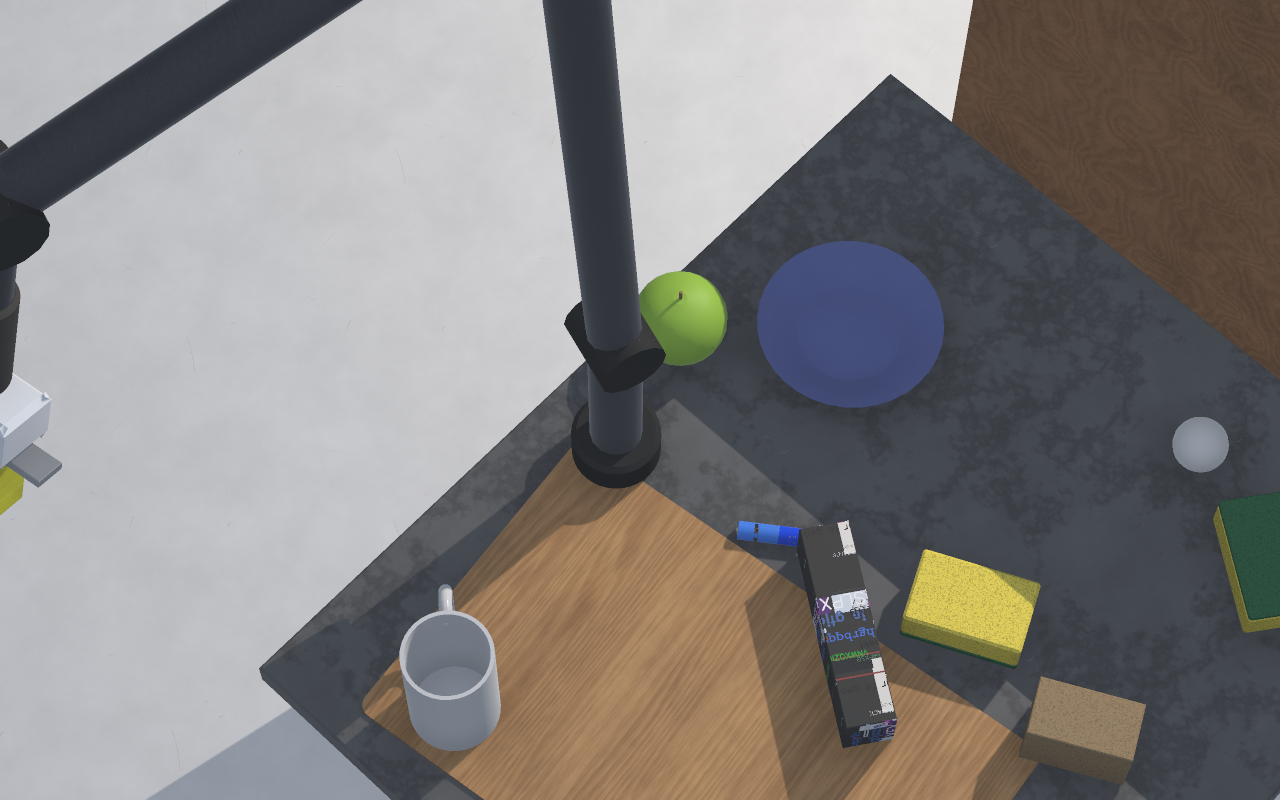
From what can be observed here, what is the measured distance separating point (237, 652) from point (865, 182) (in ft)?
2.830

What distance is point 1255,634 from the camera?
2.391m

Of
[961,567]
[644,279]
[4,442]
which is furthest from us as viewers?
[644,279]

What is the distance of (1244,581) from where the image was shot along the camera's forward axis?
7.791 ft

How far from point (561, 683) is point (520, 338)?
0.875 meters

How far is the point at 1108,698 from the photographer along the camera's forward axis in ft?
7.573

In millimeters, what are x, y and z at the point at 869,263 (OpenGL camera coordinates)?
(182, 108, -2511)

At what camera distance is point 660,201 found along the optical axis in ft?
10.719

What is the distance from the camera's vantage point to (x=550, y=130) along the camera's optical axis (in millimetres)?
3303

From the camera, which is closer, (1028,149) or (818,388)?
(818,388)

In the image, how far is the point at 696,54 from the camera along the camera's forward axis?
3.344 m

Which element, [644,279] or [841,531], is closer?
[841,531]

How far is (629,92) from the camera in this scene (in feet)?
10.903

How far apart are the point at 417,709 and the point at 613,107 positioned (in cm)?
54.9

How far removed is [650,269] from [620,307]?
1.044 metres

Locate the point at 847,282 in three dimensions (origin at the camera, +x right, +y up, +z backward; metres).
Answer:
(0.165, 0.093, -2.513)

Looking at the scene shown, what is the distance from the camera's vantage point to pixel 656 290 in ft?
8.021
